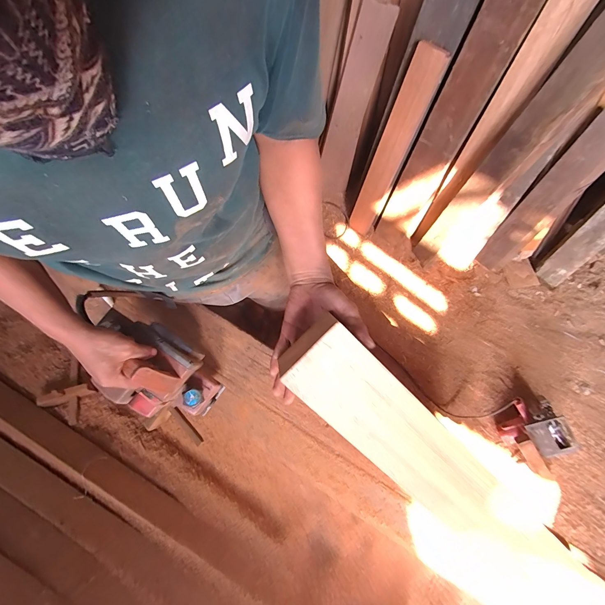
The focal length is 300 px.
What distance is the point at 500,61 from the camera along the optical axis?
91.4cm

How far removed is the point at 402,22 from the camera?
3.402ft

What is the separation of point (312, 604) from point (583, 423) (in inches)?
53.55

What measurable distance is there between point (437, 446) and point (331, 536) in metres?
0.619

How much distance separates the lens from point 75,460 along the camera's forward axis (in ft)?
2.565

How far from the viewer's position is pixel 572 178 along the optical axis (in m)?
1.046

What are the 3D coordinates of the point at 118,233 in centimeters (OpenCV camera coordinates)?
(-17.6, -6.6, 28.6)

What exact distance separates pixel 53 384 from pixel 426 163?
59.26 inches

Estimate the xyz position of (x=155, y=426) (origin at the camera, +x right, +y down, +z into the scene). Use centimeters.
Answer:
(-41.7, 35.2, 85.0)

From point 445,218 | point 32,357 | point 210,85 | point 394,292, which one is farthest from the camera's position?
point 394,292

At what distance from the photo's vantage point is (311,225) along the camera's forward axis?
44.7 cm

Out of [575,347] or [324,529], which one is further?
[575,347]

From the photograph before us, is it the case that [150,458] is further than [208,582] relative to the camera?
Yes

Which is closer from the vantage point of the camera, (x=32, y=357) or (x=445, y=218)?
(x=32, y=357)

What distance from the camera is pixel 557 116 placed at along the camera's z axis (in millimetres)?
865

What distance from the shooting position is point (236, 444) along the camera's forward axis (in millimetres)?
859

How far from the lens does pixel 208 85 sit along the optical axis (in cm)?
21.0

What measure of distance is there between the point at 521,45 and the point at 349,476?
4.116 feet

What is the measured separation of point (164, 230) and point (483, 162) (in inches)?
47.65

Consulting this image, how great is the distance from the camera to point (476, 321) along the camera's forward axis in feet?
4.639

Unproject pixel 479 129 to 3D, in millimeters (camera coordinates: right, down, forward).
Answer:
(641, -629, 1084)

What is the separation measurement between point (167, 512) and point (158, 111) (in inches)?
36.20

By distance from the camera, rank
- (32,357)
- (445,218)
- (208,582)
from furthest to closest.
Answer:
(445,218), (32,357), (208,582)
